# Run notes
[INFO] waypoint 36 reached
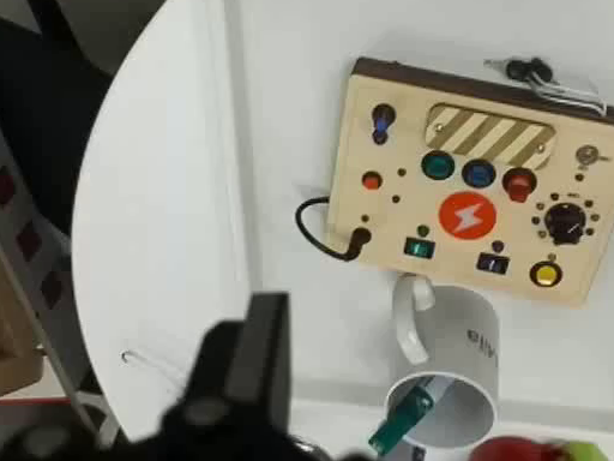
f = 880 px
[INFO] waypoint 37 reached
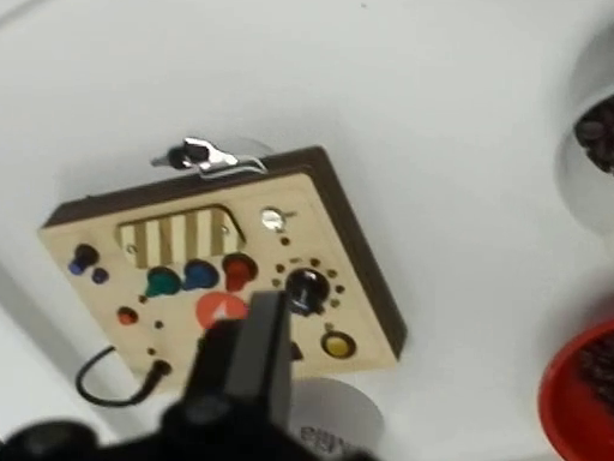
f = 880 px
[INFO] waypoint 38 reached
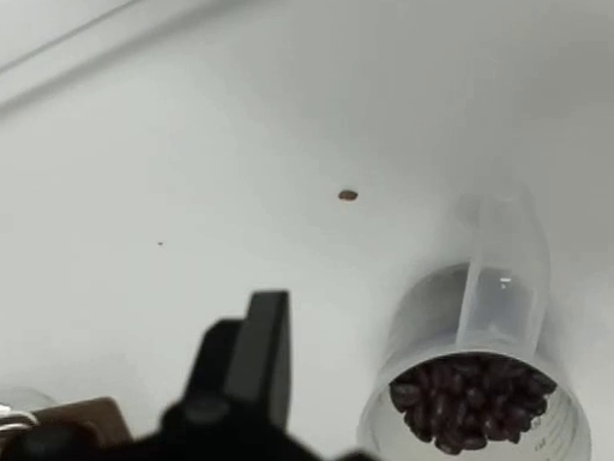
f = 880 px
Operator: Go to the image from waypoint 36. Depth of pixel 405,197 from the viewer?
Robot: The depth of pixel 405,197 is 62.6 cm.
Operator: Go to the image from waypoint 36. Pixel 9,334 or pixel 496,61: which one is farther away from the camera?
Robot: Between pixel 9,334 and pixel 496,61, the greater distance from the camera belongs to pixel 9,334.
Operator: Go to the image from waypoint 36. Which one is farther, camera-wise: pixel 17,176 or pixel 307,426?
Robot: As for pixel 17,176 and pixel 307,426, the farther away is pixel 17,176.
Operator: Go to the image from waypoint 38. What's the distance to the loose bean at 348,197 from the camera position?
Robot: From where the picture was taken, the loose bean at 348,197 is about 38.8 cm away.
